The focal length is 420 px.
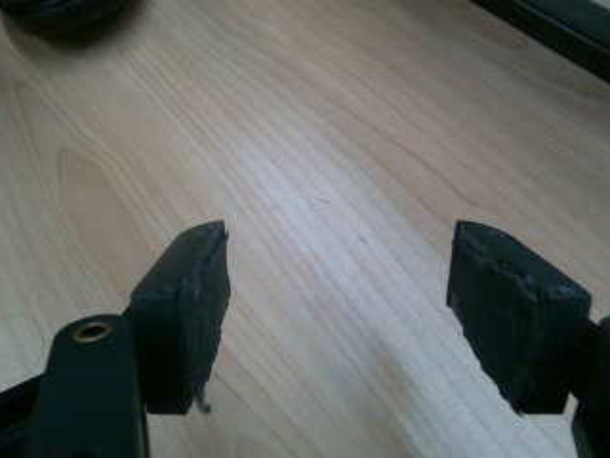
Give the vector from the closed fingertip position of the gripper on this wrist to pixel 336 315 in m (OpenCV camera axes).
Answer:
(0.003, 0.024, 0.045)

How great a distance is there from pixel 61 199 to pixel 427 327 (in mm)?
168

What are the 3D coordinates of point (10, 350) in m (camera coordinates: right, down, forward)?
(-0.113, 0.047, 0.158)

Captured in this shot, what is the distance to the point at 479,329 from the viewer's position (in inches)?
3.37

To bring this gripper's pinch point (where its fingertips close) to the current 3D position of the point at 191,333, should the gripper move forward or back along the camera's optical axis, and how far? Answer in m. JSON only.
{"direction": "back", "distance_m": 0.039}

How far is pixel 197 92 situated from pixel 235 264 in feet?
0.326

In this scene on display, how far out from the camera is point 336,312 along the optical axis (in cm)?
15.8

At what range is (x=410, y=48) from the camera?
0.219 metres

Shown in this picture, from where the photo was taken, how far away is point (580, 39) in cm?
20.1

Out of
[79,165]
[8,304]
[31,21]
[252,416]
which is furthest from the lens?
[31,21]

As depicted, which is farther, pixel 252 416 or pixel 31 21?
pixel 31 21

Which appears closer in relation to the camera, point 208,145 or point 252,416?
point 252,416

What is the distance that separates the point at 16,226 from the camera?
0.601ft

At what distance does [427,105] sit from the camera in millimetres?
201

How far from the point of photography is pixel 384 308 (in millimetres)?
157

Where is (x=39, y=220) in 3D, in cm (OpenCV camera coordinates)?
(-11.9, -0.4, 18.4)

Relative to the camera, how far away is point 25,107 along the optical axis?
215mm

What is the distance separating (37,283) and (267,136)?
0.118m

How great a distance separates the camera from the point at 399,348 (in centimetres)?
15.0

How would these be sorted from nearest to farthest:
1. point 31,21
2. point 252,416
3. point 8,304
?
point 252,416, point 8,304, point 31,21

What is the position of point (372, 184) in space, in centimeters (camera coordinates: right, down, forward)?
(3.0, -2.0, 18.2)

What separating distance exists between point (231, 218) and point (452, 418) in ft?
0.372

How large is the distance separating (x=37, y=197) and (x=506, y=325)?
7.84 inches

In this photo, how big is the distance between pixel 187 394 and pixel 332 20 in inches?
8.64

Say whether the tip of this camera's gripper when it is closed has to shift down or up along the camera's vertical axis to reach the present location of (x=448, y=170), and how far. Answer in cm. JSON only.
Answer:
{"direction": "up", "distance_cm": 3.4}

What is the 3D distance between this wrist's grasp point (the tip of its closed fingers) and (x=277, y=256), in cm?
6.0

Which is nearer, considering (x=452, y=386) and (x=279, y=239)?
(x=452, y=386)
